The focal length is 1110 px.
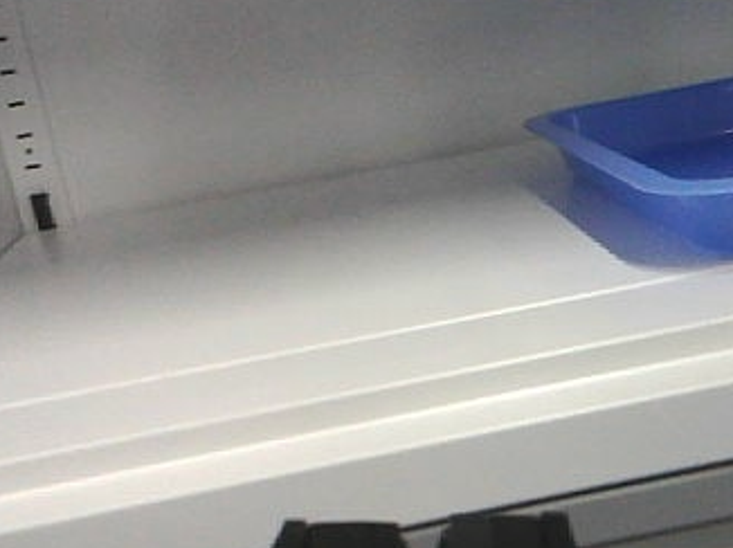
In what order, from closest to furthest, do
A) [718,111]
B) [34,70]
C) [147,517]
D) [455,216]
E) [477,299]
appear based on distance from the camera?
1. [147,517]
2. [477,299]
3. [455,216]
4. [718,111]
5. [34,70]

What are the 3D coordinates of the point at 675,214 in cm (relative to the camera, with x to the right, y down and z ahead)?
(11.2, -2.2, 39.8)

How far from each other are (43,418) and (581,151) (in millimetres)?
258

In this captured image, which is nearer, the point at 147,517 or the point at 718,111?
the point at 147,517

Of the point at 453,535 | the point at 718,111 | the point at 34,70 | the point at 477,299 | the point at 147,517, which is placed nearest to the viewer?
the point at 453,535

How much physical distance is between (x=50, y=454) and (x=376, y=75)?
0.45 metres

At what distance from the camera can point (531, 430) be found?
12.17 inches

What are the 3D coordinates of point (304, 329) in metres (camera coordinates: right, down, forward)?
(-0.023, 0.021, 0.417)

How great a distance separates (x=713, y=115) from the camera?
621 millimetres

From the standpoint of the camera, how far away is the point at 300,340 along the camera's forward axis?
40.4 centimetres

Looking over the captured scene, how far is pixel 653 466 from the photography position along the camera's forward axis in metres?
0.32

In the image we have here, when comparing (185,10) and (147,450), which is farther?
(185,10)

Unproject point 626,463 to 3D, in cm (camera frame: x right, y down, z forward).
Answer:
(7.5, 5.5, 31.5)

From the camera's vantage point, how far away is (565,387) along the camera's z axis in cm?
32.9

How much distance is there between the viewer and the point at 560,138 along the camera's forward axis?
52.8cm

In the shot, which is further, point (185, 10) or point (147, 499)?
point (185, 10)

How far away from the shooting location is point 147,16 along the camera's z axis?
706 mm

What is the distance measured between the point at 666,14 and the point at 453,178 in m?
0.20

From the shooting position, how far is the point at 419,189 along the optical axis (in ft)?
2.10

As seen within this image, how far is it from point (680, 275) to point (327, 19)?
1.271ft

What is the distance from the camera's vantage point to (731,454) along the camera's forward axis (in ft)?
1.04

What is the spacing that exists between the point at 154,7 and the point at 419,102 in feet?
0.58

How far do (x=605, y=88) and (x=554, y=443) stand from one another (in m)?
0.47
